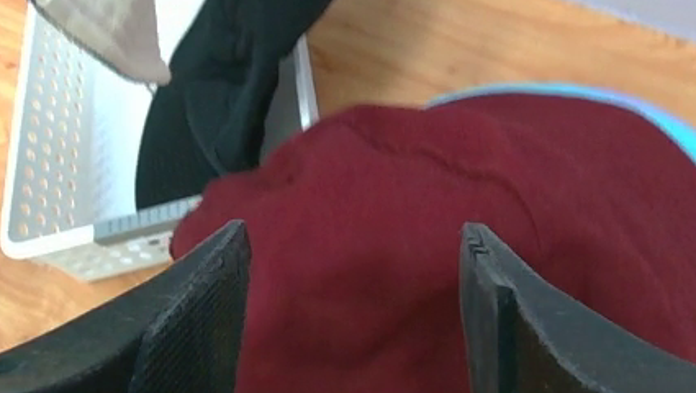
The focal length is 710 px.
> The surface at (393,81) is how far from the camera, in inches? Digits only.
21
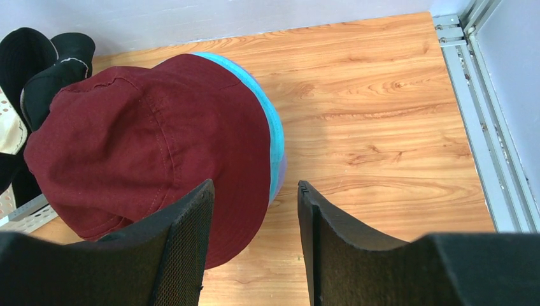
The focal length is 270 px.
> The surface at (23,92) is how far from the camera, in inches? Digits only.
16
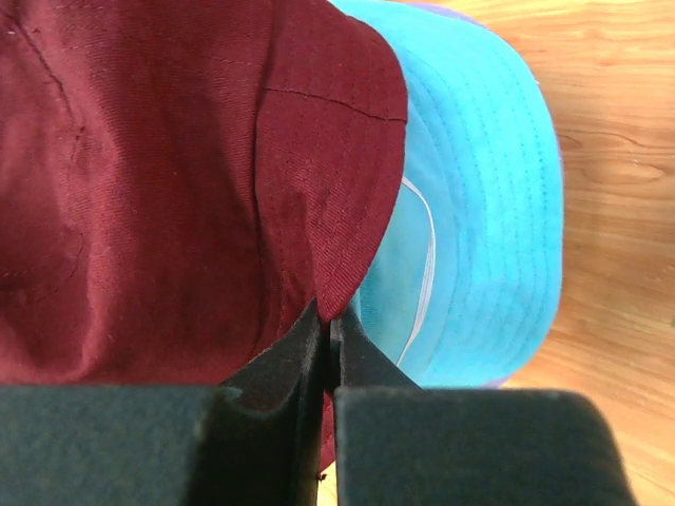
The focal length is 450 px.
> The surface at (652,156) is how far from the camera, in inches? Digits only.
10
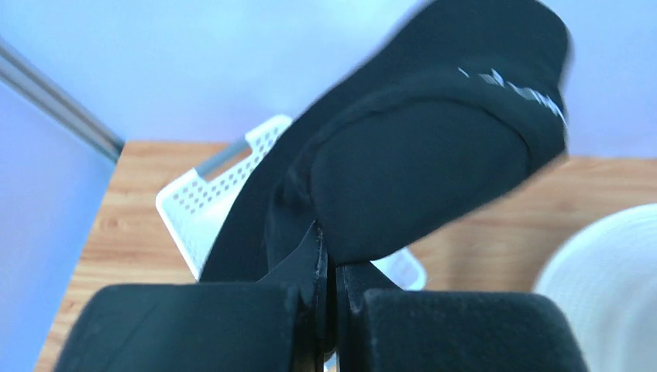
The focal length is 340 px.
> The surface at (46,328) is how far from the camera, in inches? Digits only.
18
